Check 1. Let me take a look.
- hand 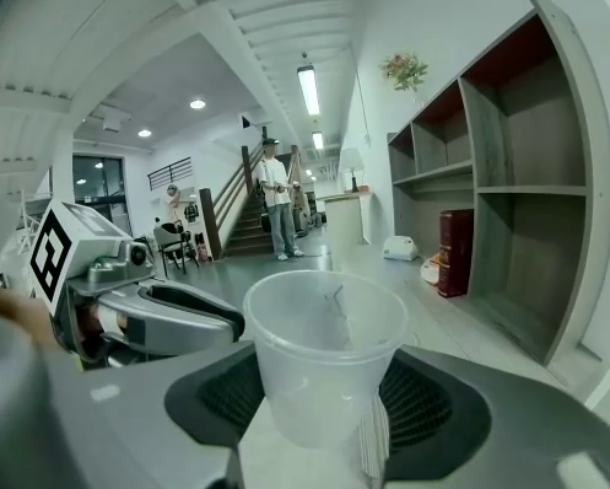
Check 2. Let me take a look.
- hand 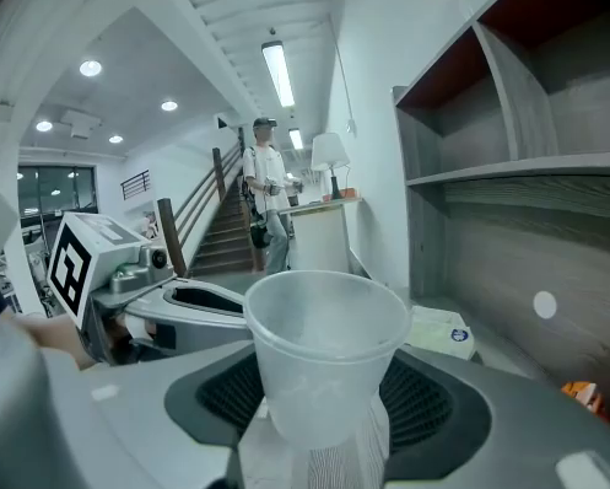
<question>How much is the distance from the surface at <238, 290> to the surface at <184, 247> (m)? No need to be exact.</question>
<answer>Approximately 1.6 m.</answer>
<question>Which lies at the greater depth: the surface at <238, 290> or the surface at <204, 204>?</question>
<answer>The surface at <204, 204>.</answer>
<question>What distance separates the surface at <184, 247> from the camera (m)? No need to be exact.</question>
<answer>Approximately 2.9 m.</answer>
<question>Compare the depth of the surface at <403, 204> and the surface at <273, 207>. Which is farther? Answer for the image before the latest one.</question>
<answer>The surface at <273, 207>.</answer>
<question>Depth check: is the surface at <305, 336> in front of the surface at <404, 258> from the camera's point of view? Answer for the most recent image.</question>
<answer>Yes.</answer>
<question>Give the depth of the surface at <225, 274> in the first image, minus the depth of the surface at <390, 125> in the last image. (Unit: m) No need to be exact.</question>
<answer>1.7 m.</answer>
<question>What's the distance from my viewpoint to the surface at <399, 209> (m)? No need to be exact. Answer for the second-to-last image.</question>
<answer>Approximately 0.9 m.</answer>
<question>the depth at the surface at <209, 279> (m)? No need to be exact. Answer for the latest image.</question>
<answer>Approximately 2.6 m.</answer>
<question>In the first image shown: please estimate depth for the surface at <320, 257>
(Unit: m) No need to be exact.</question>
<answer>Approximately 2.5 m.</answer>
